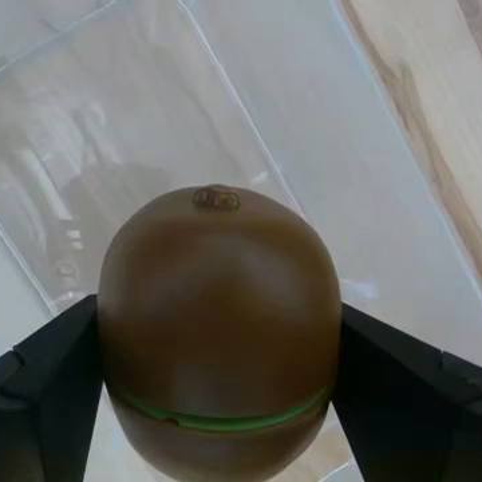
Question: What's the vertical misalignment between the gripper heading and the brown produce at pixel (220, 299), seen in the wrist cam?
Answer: Up by 19 mm

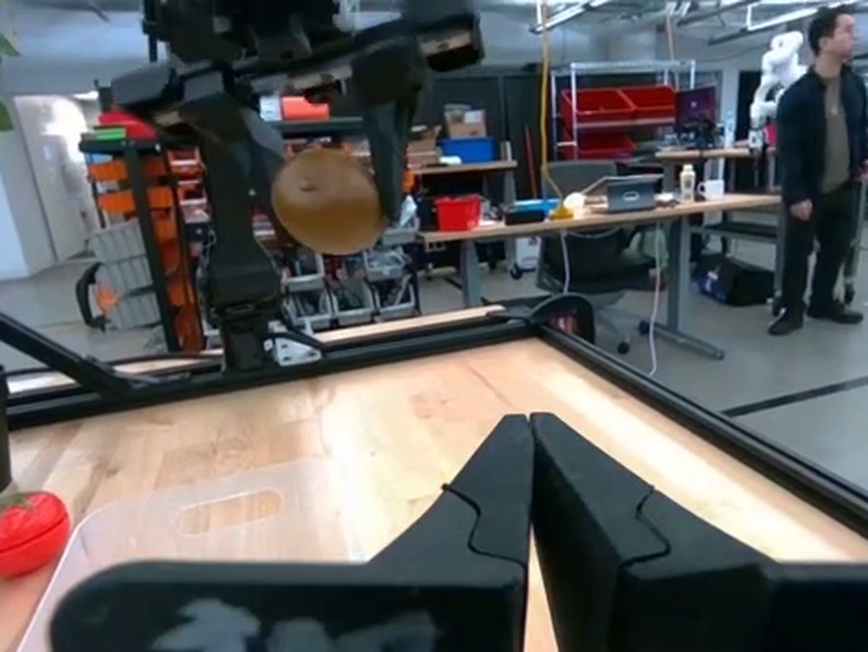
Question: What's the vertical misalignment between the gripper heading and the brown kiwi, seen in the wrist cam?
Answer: Up by 9 mm

